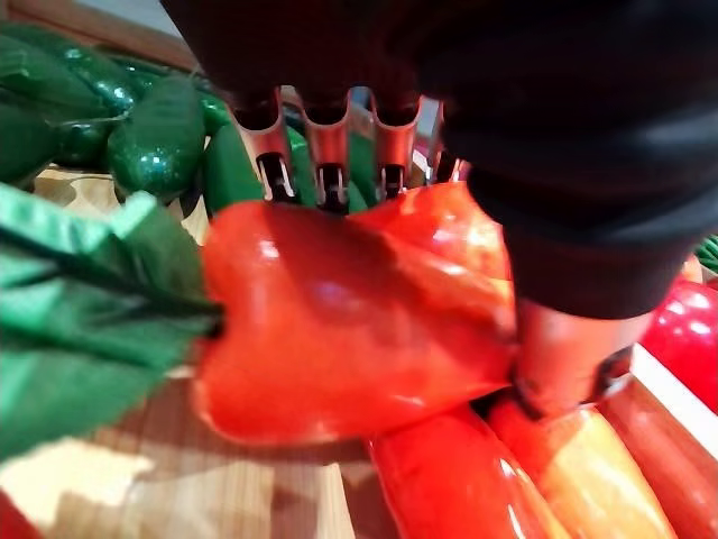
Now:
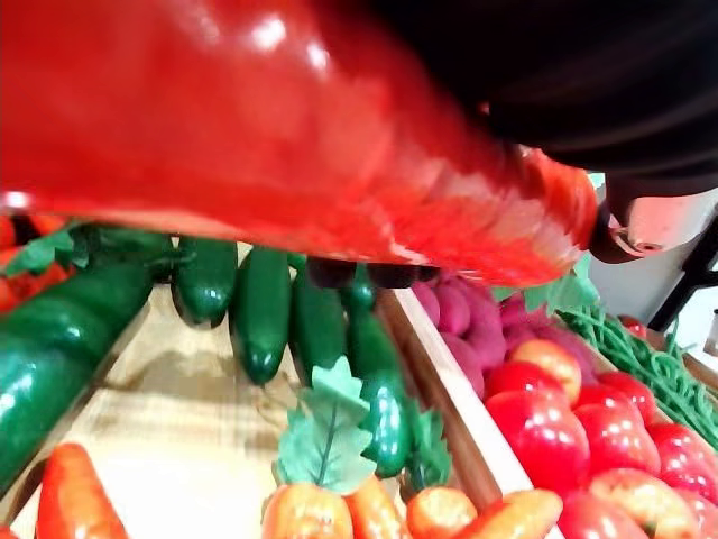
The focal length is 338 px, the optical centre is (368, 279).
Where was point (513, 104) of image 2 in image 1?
on the gripper
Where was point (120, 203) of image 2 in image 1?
moved
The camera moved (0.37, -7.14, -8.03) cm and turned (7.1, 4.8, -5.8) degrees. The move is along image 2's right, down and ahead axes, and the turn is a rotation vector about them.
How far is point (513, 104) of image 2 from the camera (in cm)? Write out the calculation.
Same point in image 1: it moves with the camera, so can't triangulate
Depth by eye ~ 6.1 cm
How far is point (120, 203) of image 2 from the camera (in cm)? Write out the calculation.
Same point in image 1: it moved, so can't triangulate
Depth by eye ~ 5.3 cm
